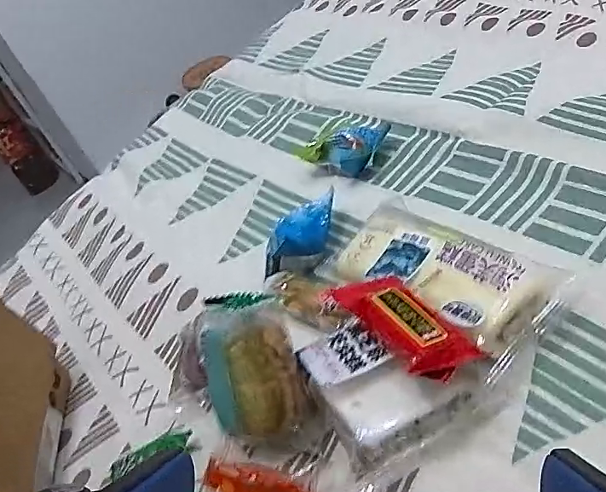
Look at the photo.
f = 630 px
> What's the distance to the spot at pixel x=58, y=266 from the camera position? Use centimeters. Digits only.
53.6
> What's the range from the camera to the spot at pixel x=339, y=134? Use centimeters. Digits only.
42.1
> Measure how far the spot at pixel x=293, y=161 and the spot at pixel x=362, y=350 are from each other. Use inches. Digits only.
9.4
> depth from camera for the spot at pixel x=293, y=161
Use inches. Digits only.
18.8
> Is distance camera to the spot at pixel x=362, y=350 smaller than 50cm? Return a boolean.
True
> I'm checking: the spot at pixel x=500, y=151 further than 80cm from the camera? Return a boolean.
False
